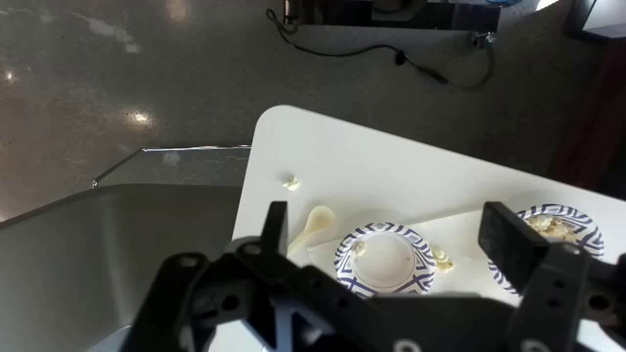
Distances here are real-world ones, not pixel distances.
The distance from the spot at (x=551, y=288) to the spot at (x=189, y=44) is 1.44 meters.
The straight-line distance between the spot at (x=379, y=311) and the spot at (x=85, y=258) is 1.10 meters.
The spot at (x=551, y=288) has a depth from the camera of 0.09 meters.
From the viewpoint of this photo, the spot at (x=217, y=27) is 1.29 meters away.
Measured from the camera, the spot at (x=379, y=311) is 0.08 meters away.
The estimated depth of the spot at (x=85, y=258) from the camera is 0.96 meters.
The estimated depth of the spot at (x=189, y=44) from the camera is 1.33 meters.
